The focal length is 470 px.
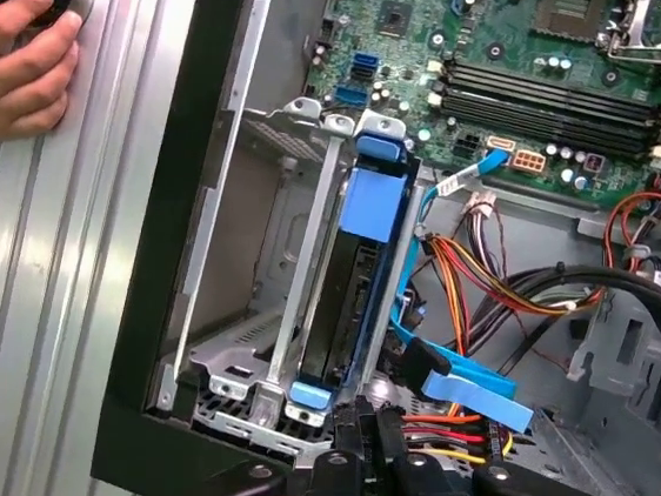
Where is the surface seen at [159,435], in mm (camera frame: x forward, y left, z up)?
(188, 70, -77)

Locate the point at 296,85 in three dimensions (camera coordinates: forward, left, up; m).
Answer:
(0.315, 0.022, 0.109)

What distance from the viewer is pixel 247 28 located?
18.2 cm

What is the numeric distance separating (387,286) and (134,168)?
26.5 centimetres

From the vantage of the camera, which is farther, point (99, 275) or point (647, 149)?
point (99, 275)

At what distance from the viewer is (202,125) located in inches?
7.10

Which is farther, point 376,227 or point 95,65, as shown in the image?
point 95,65

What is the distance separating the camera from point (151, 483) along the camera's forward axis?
18.9cm

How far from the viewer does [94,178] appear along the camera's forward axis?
379 mm

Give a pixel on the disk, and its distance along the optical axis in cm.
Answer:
[340, 289], 19.5 cm

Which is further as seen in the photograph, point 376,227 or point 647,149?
point 647,149

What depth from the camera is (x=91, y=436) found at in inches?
15.21

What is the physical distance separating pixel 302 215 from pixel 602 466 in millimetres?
247

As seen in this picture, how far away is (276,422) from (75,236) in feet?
0.909

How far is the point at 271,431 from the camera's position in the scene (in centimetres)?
18.5

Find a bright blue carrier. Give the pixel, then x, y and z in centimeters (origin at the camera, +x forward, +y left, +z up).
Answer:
[378, 206], at (18.6, -1.9, 1.7)

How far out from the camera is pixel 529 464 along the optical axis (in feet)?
0.778

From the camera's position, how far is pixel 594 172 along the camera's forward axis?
297 mm

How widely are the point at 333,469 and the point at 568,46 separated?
0.308 metres
